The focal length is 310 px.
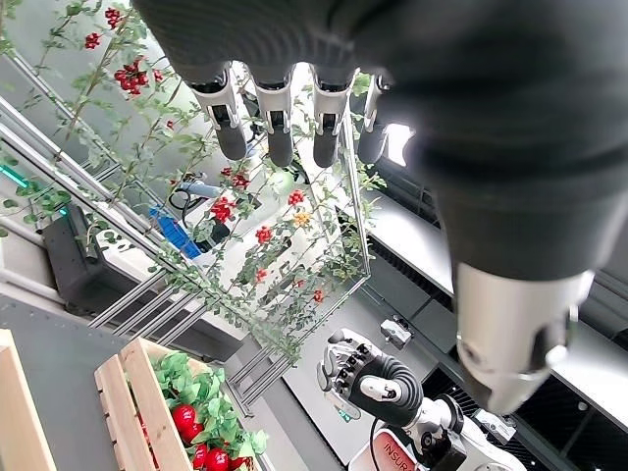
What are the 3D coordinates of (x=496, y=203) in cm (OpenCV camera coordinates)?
(4.5, -1.3, 7.9)

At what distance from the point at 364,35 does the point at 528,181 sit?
0.158ft

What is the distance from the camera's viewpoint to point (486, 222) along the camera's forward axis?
0.087m

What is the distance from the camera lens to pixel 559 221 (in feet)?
0.253

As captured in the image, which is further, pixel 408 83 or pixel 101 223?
pixel 101 223

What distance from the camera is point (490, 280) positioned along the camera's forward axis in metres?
0.104

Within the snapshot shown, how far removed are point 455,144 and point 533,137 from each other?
0.61 inches

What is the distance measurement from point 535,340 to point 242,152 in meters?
0.159

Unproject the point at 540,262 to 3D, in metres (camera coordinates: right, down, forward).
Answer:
(0.063, 0.003, 0.089)

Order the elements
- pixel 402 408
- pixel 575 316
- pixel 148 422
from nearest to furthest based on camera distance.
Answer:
pixel 575 316 < pixel 402 408 < pixel 148 422

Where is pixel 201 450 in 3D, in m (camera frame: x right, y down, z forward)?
(-0.202, 0.339, 0.528)

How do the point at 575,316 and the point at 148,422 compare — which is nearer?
the point at 575,316

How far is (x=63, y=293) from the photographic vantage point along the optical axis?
4.175 feet

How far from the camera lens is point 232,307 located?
1475 millimetres

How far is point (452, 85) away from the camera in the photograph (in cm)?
6.4

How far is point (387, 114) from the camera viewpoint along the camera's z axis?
7.5 cm

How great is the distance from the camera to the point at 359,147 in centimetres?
17.0

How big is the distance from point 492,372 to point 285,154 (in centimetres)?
15.5

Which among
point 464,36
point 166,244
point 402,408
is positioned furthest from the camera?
point 166,244

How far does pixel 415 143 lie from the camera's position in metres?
0.082

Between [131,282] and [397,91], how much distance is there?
1603 mm
